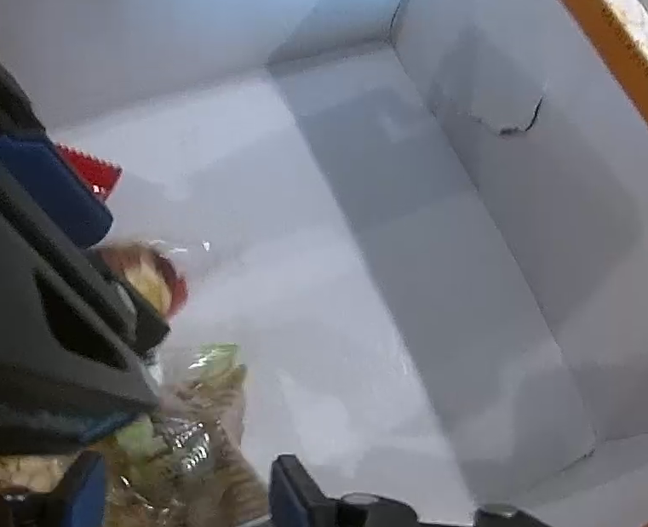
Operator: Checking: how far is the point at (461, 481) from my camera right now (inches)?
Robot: 8.9 in
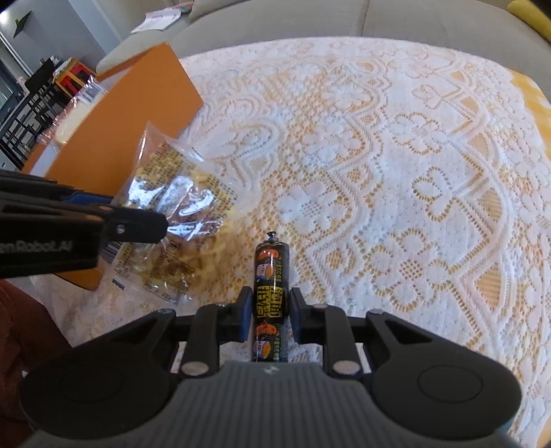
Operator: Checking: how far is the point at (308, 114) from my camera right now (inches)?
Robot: 10.2 in
